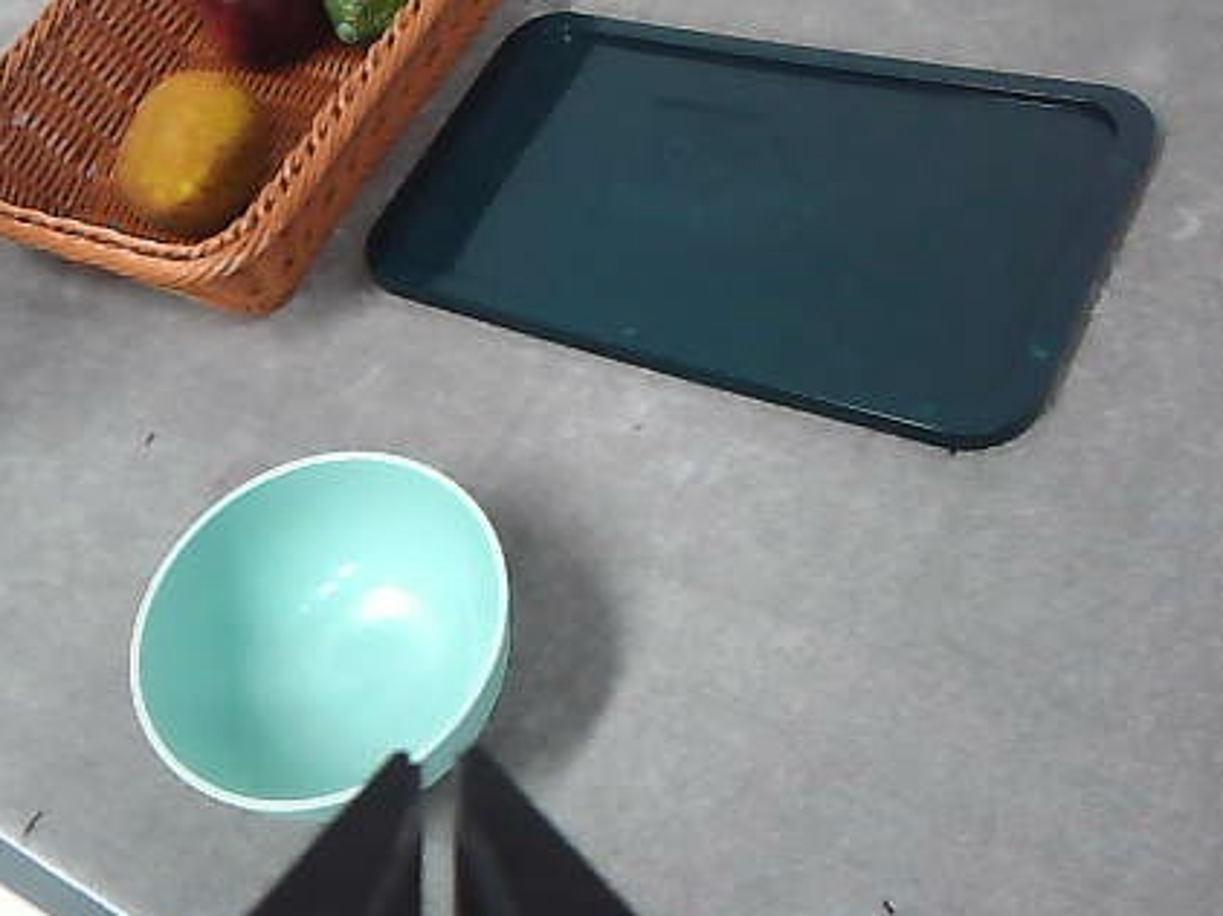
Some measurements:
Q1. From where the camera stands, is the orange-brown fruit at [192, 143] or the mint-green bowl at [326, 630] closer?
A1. the mint-green bowl

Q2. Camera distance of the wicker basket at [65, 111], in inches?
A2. around 23.8 in

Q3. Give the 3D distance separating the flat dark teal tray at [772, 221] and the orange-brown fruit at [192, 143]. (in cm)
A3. around 23.2 cm

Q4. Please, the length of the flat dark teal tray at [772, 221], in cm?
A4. around 26.8 cm

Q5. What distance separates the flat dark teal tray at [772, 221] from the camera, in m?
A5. around 0.491 m

